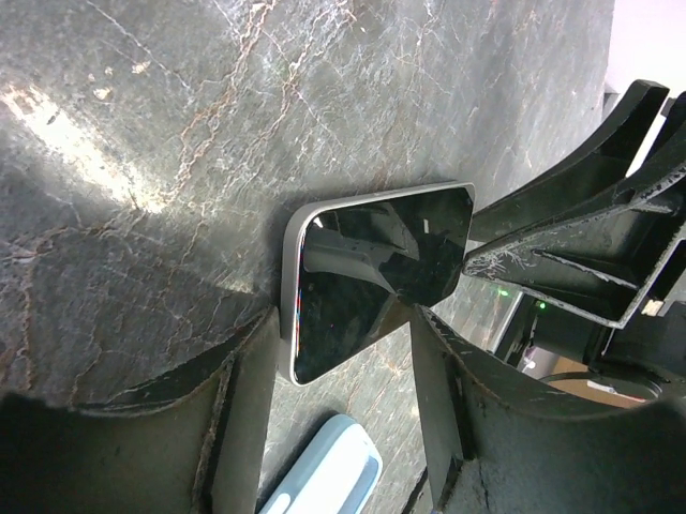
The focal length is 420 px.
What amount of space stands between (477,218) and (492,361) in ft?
0.561

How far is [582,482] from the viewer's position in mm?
44

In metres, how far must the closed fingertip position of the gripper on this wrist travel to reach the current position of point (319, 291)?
0.012

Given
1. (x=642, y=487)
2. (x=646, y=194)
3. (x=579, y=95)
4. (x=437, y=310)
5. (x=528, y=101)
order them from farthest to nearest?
(x=579, y=95), (x=528, y=101), (x=437, y=310), (x=646, y=194), (x=642, y=487)

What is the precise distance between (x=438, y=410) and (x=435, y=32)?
0.160 meters

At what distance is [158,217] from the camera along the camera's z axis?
0.359ft

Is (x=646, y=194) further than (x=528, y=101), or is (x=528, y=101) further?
(x=528, y=101)

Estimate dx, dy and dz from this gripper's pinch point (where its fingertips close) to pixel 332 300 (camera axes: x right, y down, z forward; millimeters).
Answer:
(-5, -3, 12)

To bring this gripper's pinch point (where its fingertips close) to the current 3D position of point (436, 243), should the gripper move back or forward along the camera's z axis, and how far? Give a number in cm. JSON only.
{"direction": "forward", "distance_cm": 7.4}

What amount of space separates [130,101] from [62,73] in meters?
0.014

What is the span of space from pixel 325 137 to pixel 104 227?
0.257 feet

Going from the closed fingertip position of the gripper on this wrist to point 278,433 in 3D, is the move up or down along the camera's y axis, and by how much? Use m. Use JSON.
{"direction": "down", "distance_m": 0.055}

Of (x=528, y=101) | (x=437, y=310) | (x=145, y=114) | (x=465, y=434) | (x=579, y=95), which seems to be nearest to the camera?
(x=465, y=434)

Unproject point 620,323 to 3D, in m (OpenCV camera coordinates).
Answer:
(0.134, 0.032, 0.206)

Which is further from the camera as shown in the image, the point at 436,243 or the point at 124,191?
the point at 436,243

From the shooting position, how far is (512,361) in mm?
425

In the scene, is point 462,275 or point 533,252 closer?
point 533,252

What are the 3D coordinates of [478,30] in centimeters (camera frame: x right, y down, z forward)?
(6.5, -11.6, 21.1)

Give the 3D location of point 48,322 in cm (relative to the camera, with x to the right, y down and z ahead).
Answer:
(-6.9, 1.5, 9.6)

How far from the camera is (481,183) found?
0.268 meters

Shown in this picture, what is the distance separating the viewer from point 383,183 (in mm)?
183

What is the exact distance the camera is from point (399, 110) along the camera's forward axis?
178 mm

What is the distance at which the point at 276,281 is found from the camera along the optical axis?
150 millimetres

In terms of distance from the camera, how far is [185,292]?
12.2 centimetres

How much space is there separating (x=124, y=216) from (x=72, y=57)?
3.6 centimetres

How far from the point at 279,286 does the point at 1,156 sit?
8.8 centimetres

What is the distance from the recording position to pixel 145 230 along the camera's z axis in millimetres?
108
